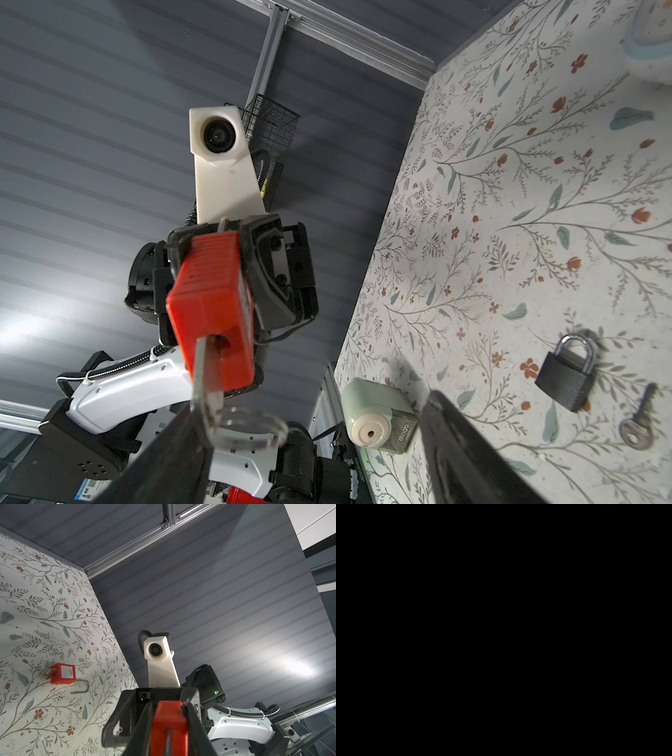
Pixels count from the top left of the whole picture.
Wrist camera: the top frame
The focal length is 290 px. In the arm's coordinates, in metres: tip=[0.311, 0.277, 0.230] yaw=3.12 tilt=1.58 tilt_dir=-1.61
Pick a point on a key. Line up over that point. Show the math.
Key: at (201, 370)
Spot straight below the gripper: (317, 406)
Gap right in the image ~ 0.005 m (measured parallel to the ground, though from here the point appears left of the landing spot)
Gap up in the image ~ -0.003 m
Image right, in the arm's axes = (cos(yaw), sin(yaw)) = (cos(3.12), sin(3.12)) = (-1.000, 0.022)
Image up, in the arm's axes = (-sin(yaw), cos(yaw)) = (-0.022, -1.000)
Move = gap right * image right + gap up * image up = 0.005 * (-1.000, 0.022) + (-0.003) * (-0.022, -1.000) = (-0.005, 0.003) m
Target = tip + move = (0.311, 0.277) + (-0.005, 0.003) = (0.306, 0.280) m
Distance to move = sqrt((-0.005)**2 + 0.003**2) = 0.006 m
Already lined up (within 0.02 m)? 0.006 < 0.02, so yes
